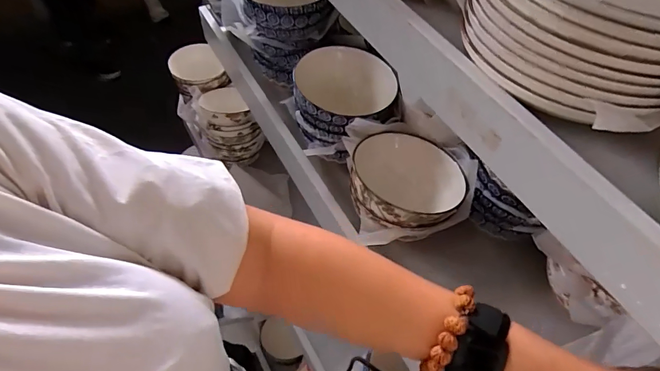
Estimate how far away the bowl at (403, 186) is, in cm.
56.1
